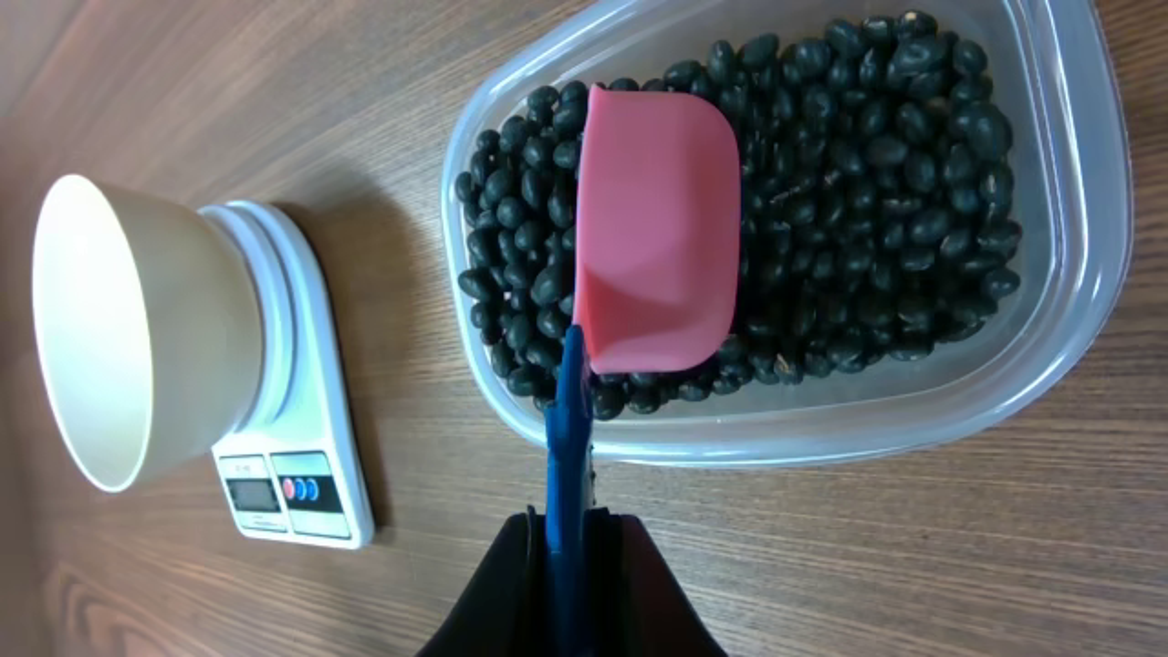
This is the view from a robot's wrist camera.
Which half, bottom or top, does the scale at column 285, row 455 occupy after the frame is given a three-quarter turn anticlockwise?
=> top
If this photo were mirrored side-to-side, on which side of centre would the scale at column 285, row 455 be: right or left?
=> right
